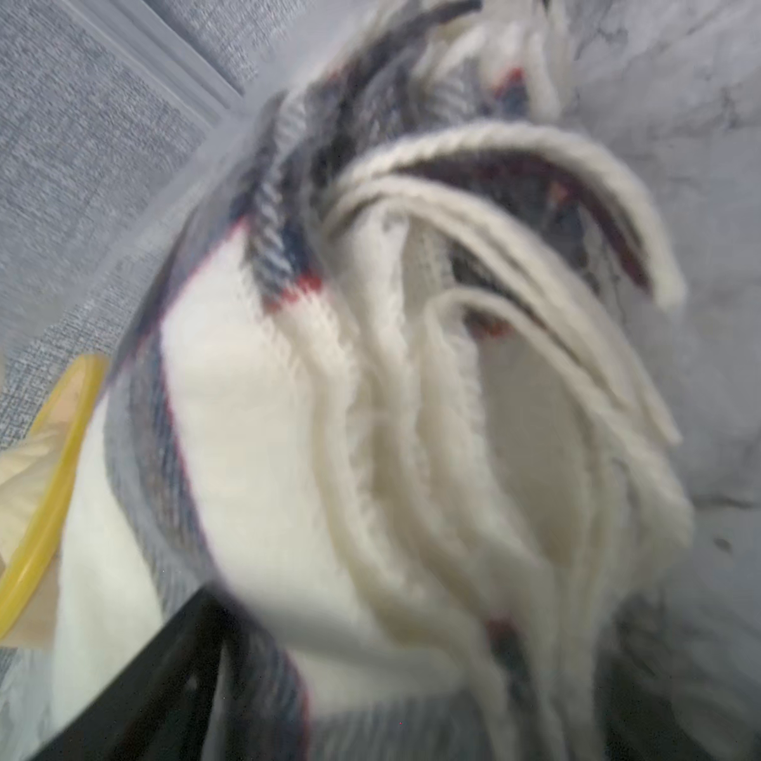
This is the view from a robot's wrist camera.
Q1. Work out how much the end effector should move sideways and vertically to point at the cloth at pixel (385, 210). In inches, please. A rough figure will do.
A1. right by 0, then up by 3

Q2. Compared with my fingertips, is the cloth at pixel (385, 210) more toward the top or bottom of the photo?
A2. top

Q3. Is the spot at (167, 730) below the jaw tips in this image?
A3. yes

